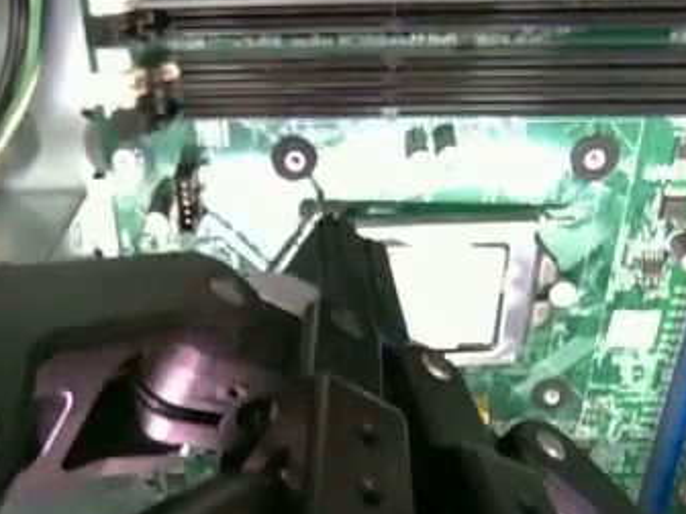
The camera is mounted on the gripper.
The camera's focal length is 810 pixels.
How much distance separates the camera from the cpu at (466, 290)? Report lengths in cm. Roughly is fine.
22 centimeters

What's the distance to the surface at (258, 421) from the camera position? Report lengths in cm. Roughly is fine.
11 centimeters

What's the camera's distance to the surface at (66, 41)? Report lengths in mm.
203 millimeters

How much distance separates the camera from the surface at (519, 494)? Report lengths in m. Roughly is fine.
0.10 meters

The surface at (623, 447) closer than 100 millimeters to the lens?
No

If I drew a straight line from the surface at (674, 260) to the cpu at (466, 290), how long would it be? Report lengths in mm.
56 millimeters

